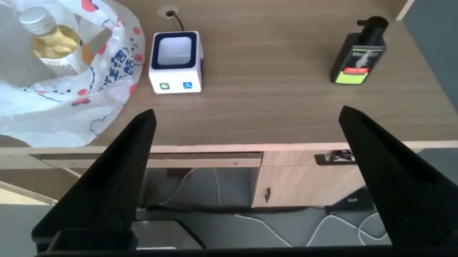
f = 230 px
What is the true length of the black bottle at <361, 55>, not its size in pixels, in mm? 131
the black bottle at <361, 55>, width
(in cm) 6.8
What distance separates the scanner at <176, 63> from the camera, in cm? 43.7
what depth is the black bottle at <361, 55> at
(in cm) 40.2
